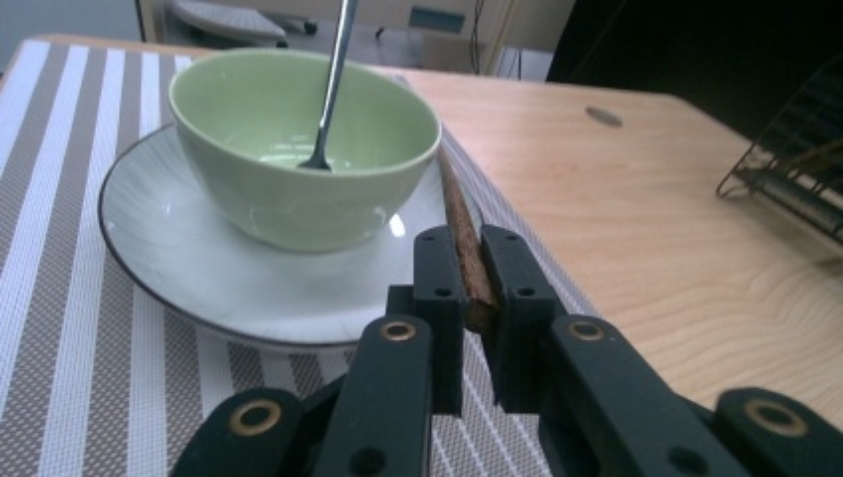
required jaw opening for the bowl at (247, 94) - 0.10 metres
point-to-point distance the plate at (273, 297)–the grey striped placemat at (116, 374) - 0.06 metres
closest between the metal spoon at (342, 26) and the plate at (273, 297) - the plate
